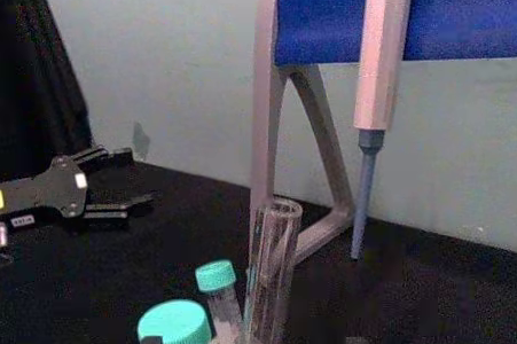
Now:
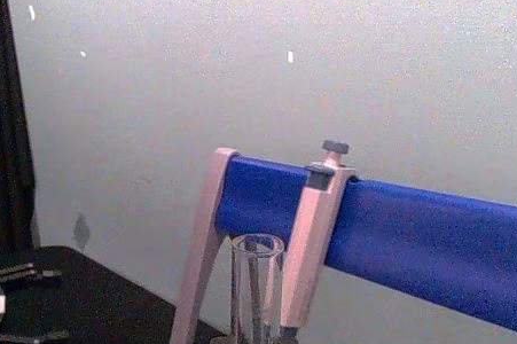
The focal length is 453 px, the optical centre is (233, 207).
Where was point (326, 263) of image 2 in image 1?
[405, 57]
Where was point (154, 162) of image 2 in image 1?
[197, 43]
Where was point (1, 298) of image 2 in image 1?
[81, 176]
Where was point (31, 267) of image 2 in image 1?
[102, 149]
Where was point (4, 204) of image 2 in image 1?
[62, 132]
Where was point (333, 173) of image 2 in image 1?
out of view
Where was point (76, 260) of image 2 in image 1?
[141, 169]
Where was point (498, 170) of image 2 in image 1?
out of view
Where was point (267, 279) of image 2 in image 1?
moved
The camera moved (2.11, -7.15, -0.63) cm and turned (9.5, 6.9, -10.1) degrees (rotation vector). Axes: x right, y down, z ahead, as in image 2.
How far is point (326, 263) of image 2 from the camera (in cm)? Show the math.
Same point in image 1: (405, 57)
Lens distortion: small
With the camera's turn undone = (405, 57) rotated by (-9.5, -6.9, 10.1) degrees = (356, 166)
Parallax in y = 166 - 263 = -97 px
Pixels from centre = 166 - 207 = -41 px
Depth = (focal length × move down - pixels from centre × move ahead) / parallax = (453 × (-7.15) - (-41) × (-0.63)) / (-97) = (-3238.95 - 25.83) / (-97) = -3264.78 / (-97) = 33.7 cm
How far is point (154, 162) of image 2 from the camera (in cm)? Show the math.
Same point in image 1: (197, 43)
Lens distortion: small
With the camera's turn undone = (197, 43) rotated by (-9.5, -6.9, 10.1) degrees = (167, 114)
Parallax in y = 114 - 162 = -48 px
Pixels from centre = 114 - 207 = -93 px
Depth = (focal length × move down - pixels from centre × move ahead) / parallax = (453 × (-7.15) - (-93) × (-0.63)) / (-48) = (-3238.95 - 58.59) / (-48) = -3297.54 / (-48) = 68.7 cm
